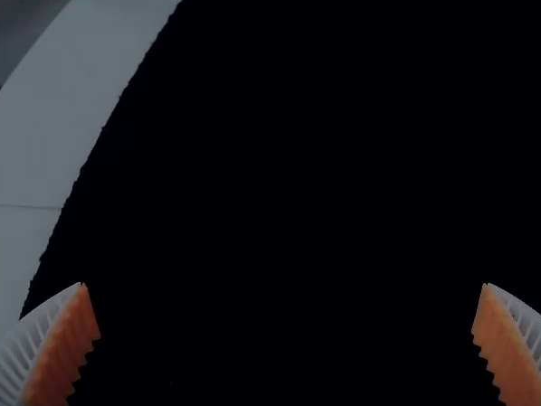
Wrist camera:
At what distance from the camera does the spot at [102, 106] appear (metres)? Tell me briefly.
Around 0.402 m.

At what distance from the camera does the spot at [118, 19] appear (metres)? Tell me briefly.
Around 0.500 m.

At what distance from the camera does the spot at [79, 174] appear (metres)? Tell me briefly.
Around 0.336 m.

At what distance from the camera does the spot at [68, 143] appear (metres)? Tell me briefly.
Around 0.381 m.

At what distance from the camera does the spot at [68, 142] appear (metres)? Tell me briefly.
Around 0.382 m.

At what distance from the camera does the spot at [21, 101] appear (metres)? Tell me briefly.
Around 0.441 m.

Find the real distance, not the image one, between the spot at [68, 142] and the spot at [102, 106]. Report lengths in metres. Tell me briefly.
Looks like 0.045 m.

